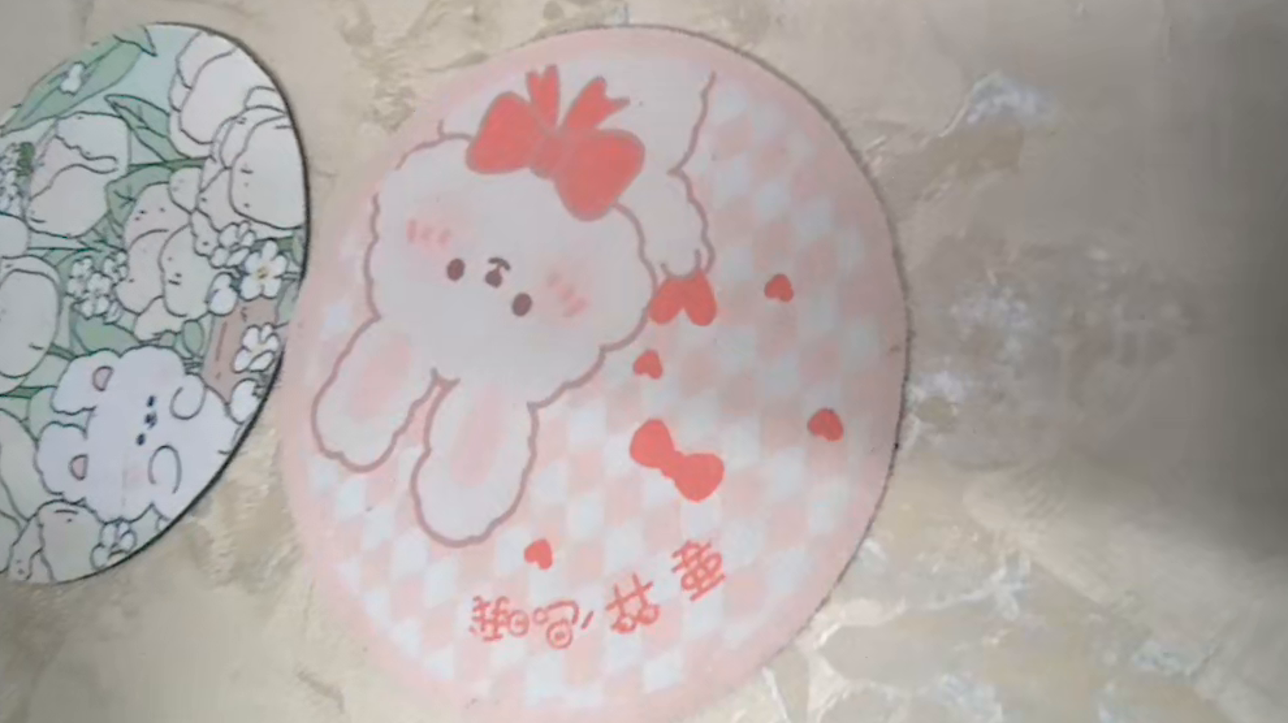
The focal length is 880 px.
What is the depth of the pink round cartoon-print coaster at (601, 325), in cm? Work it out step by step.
Physical span ~ 17.7 cm
Edges: (407, 679), (789, 85)
Span in the image = sqrt((789 - 407)**2 + (679 - 85)**2) = 706 px
Depth = focal length * physical span / span in the image = 880 * 17.7 / 706 = 22.1 cm
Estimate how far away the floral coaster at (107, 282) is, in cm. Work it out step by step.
Physical span ~ 18.3 cm
Edges: (29, 580), (175, 24)
Span in the image = sqrt((175 - 29)**2 + (580 - 24)**2) = 575 px
Depth = focal length * physical span / span in the image = 880 * 18.3 / 575 = 28.0 cm
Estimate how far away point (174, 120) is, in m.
0.305
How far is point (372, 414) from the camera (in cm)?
25.1
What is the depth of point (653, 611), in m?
0.212
